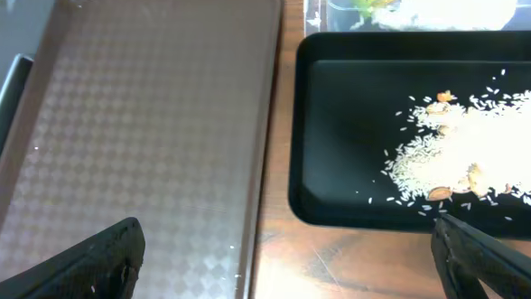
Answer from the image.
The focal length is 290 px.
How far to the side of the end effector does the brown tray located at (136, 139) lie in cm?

16 to the left

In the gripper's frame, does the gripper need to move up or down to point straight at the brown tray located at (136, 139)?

down

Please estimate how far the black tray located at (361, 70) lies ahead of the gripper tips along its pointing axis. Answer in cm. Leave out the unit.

25

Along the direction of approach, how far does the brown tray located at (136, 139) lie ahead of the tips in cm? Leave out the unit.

22

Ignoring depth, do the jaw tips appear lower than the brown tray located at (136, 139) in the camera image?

yes

